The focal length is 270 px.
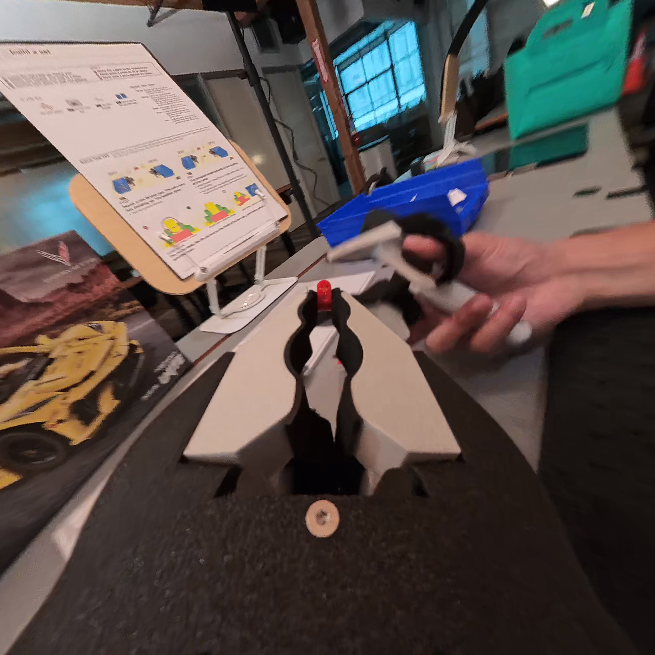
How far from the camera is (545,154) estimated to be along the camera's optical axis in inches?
28.65

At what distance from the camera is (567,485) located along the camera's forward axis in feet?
0.498

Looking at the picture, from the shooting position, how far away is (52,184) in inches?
119.95

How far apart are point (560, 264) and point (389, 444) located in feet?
0.764

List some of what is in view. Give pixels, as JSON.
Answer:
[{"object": "gridded window", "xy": [381, 74]}]

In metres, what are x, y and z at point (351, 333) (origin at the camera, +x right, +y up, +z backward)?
(0.009, -0.002, -0.105)

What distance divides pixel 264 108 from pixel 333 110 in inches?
160.70

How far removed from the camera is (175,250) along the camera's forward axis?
1.555ft

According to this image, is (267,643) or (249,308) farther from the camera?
(249,308)

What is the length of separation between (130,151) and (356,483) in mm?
619

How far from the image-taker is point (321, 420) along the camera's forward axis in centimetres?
27.5

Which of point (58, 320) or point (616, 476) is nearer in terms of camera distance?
point (616, 476)

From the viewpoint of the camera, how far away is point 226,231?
531 mm

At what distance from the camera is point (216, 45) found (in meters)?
3.839

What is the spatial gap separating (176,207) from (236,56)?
534.8cm

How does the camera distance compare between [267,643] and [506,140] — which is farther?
[506,140]

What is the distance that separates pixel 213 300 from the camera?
585 mm

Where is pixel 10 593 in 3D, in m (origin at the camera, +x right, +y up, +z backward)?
(-0.298, -0.250, -0.258)
